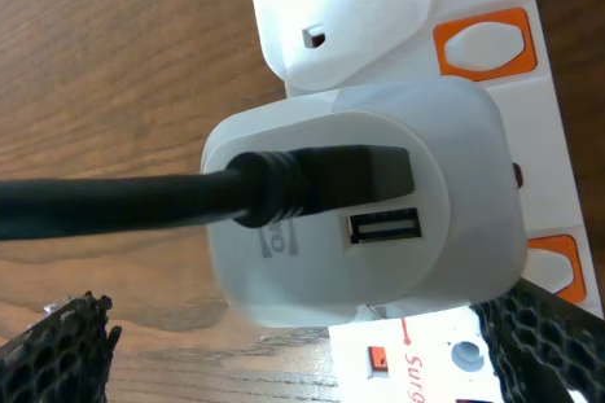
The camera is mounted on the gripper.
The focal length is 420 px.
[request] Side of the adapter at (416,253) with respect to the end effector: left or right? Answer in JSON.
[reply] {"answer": "right"}
